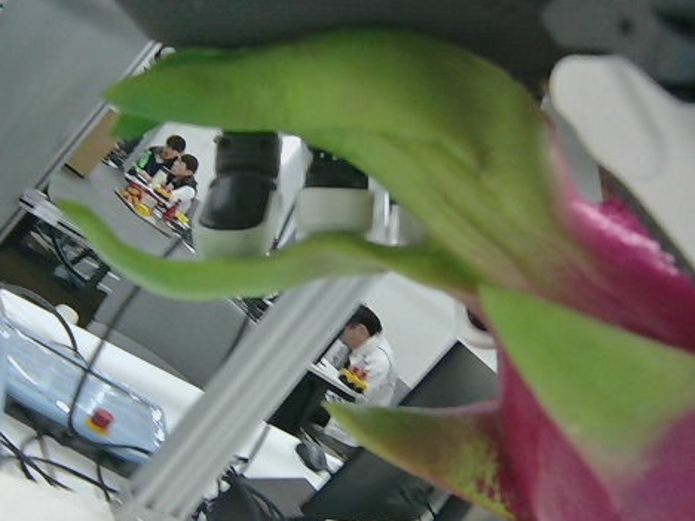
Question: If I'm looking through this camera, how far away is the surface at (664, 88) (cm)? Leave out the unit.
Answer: 7.9

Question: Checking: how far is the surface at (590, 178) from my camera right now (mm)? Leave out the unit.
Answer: 111

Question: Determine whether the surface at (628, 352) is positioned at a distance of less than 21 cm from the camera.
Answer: Yes

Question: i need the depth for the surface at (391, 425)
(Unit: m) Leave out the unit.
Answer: 0.177

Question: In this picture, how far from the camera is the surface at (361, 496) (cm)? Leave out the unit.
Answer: 104.5

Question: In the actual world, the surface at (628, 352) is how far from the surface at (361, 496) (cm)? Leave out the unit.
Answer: 99.7

